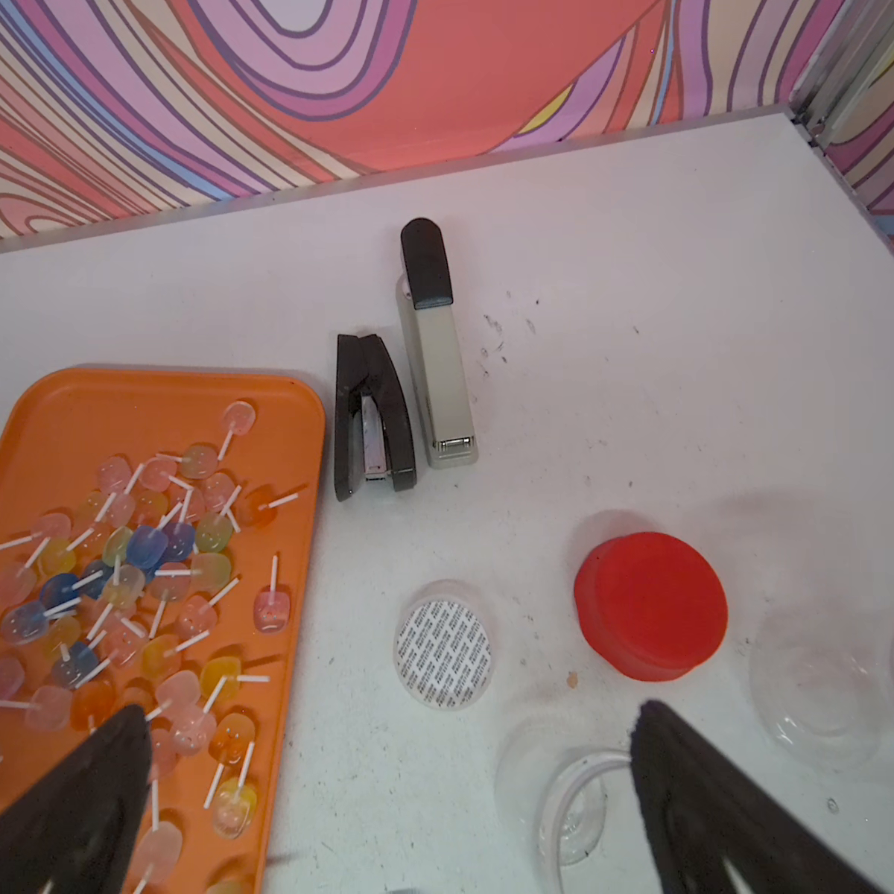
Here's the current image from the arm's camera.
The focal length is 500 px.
Operator: Looking at the picture, what's the actual width of the red lid at (650, 603)? Use a full sentence.
Robot: To grasp the red lid at (650, 603), the gripper must open about 73 mm.
Operator: For my depth test, please say which of the white seal disc at (443, 642) and the tray at (77, 418) is the farther object. Use a full sentence.
Robot: Depth comparison of the white seal disc at (443, 642) and the tray at (77, 418): the farther is the tray.
